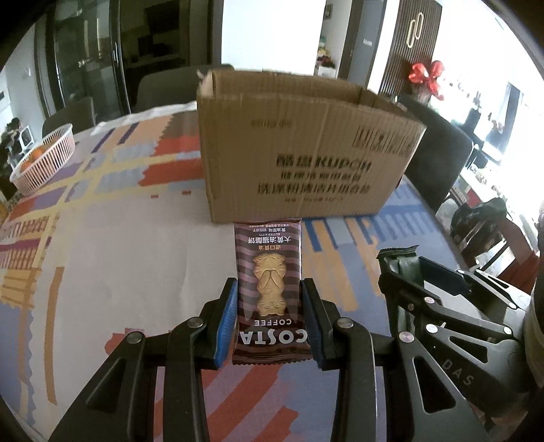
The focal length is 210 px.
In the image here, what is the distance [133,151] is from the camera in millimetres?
343

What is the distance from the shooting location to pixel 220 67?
1.801 feet

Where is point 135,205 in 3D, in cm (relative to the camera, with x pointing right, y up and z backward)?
(-19.2, 3.7, -25.4)

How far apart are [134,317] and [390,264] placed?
0.235 metres

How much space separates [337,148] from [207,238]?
0.550ft

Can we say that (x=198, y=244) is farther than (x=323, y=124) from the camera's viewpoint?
Yes

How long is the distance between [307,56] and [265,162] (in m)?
1.339

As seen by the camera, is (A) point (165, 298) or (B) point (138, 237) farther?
(B) point (138, 237)

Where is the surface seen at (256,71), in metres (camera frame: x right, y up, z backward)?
(-0.017, 0.211, -0.217)

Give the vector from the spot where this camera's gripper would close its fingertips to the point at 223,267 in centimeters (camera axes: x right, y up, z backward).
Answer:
(-4.8, -0.3, -8.1)

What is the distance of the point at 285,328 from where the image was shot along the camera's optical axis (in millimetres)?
108

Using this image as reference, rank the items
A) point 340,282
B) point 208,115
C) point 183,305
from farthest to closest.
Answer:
point 340,282 → point 183,305 → point 208,115

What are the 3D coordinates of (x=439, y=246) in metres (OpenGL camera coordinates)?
(0.275, -0.024, -0.255)

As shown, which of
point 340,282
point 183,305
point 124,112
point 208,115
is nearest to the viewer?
point 208,115

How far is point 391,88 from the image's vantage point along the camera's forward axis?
172.7cm

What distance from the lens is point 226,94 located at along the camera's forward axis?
0.775 ft

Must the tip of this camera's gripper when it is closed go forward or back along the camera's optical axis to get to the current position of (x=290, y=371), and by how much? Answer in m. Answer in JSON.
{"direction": "forward", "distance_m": 0.023}

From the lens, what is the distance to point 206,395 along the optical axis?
0.433 feet

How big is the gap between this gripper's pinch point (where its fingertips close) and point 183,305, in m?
0.105

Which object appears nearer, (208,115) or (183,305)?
(208,115)

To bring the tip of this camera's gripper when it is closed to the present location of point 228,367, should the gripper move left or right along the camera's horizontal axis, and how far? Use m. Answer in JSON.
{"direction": "left", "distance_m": 0.035}

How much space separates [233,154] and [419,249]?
0.276 m

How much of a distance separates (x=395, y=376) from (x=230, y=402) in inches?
5.75

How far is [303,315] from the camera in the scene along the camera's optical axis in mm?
109

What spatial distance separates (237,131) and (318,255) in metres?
0.155

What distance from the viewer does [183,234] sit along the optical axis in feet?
0.759

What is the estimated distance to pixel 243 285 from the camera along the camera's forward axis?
0.392 ft
